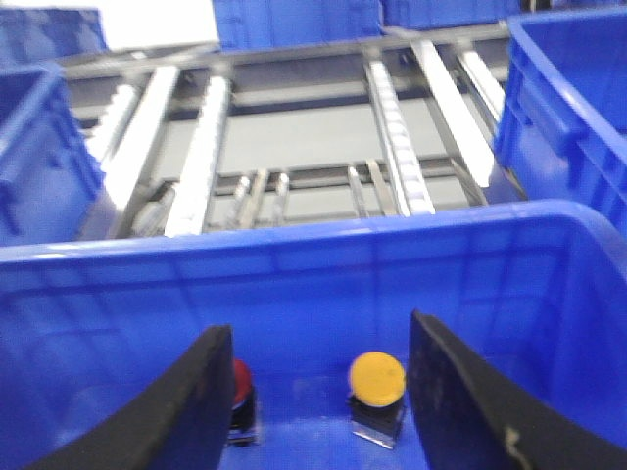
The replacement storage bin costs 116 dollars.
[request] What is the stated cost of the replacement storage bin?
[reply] The replacement storage bin costs 116 dollars.
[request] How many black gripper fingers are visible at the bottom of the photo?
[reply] Two
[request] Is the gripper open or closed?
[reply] Open
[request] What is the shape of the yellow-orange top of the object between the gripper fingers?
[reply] Round
[request] Please determine how far apart the yellow button at <377, 380> and the blue crate at <295, 265> are. I need it in millimetres. Answer in a sentence.
[reply] My estimate is 97 mm.
[request] Answer this for the image: the blue crate at <295, 265> closer to the camera than the spot at pixel <488, 193>? Write 1 for yes and 0 for no.
[reply] 1
